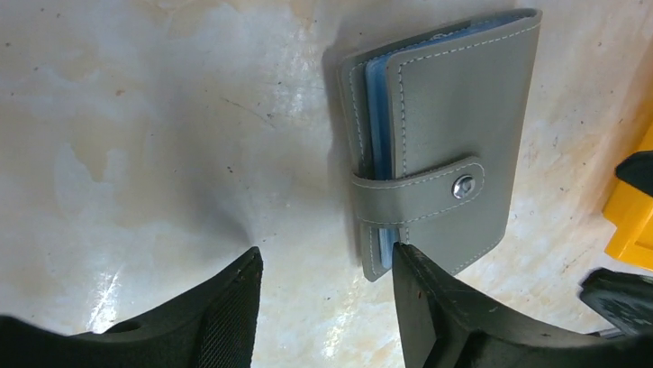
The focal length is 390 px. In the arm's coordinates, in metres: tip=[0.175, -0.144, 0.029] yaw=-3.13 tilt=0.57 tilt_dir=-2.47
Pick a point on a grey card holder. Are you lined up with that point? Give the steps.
Grey card holder: at (457, 70)
Spot straight below the gripper: (312, 229)
Offset right in the image ≈ 0.042 m
Offset up in the image ≈ 0.066 m
Image right, in the arm's axes = (cos(yaw), sin(yaw)) = (cos(-3.13), sin(-3.13)) = (-1.000, -0.012)
Image up, in the arm's axes = (-sin(yaw), cos(yaw)) = (0.012, -1.000)
Move = offset right × image right + offset up × image up = 0.042 × (-1.000, -0.012) + 0.066 × (0.012, -1.000) = (-0.041, -0.067) m
New position = tip + move = (0.175, -0.144) + (-0.041, -0.067) = (0.134, -0.211) m
Distance to move = √((-0.041)² + (-0.067)²) = 0.079 m
Lined up (within 0.02 m)? 0.079 ≥ 0.02, so no
